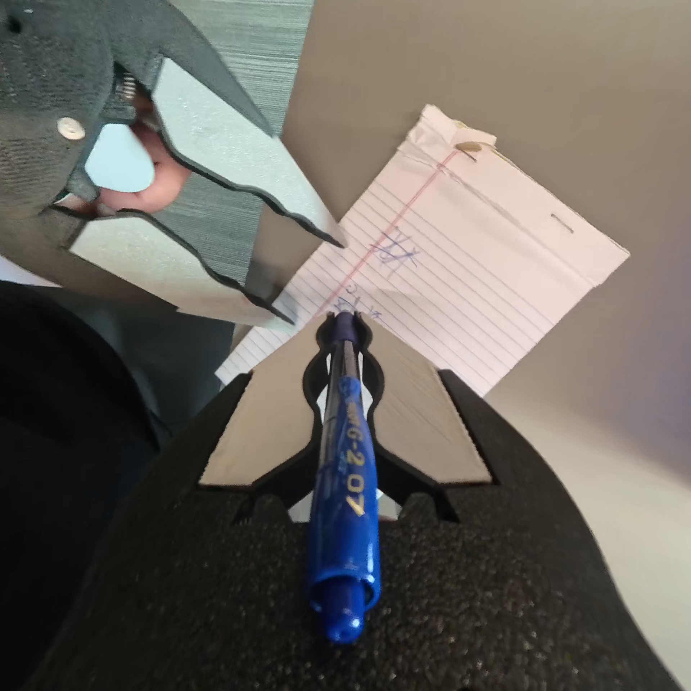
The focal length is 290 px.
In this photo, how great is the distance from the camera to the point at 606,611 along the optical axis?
0.150 ft

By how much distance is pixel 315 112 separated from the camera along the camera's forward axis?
0.575 ft

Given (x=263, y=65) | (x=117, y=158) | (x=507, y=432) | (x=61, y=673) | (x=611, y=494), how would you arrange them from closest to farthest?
(x=61, y=673), (x=507, y=432), (x=117, y=158), (x=611, y=494), (x=263, y=65)

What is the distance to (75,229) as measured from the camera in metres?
0.103

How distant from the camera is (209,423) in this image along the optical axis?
0.077m

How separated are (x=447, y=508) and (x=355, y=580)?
0.088ft

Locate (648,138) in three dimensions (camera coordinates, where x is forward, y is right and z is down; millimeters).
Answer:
(145, 152, -103)

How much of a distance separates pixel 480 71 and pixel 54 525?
30.8cm

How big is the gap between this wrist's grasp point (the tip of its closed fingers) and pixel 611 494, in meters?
0.169

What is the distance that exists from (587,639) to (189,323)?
28.8 centimetres

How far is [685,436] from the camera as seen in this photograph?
0.147 metres

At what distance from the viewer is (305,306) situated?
7.05 inches

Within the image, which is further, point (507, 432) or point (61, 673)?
point (507, 432)

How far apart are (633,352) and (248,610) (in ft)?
0.649

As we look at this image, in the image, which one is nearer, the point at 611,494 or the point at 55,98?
the point at 55,98

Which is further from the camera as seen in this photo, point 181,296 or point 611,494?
point 611,494

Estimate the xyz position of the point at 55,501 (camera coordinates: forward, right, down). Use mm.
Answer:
(133, -134, 72)

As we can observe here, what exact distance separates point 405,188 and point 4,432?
0.773 feet

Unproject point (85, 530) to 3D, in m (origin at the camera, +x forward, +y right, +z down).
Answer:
(0.138, -0.123, 0.088)

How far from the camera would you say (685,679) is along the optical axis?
149mm

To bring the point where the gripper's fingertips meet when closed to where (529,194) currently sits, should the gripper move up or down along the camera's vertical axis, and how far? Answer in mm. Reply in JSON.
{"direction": "up", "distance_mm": 67}

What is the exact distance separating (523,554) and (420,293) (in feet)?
0.438

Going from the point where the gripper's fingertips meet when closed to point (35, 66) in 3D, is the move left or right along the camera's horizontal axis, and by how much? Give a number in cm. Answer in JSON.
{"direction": "left", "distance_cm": 8.9}

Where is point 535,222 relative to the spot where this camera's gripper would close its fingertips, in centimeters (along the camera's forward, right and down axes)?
(0.2, 10.2, -5.1)

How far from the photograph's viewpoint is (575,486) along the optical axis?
0.512ft

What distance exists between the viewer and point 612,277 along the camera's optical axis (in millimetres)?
150

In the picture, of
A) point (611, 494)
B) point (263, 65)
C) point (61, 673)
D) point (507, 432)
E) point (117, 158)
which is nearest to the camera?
point (61, 673)
